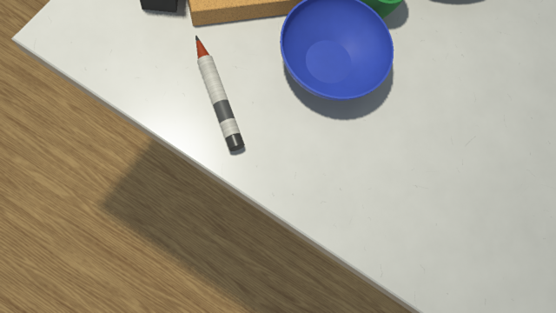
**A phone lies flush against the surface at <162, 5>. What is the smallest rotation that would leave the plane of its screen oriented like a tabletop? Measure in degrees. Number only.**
90

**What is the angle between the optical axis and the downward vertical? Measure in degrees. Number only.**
18

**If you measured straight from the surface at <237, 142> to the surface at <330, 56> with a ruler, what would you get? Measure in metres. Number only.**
0.168

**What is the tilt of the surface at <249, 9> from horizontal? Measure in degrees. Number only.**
89

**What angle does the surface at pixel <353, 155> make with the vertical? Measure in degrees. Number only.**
90

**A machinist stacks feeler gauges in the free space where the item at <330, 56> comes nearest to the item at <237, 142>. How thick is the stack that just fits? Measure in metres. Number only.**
0.076

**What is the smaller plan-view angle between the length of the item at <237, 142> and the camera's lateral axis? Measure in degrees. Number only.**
69

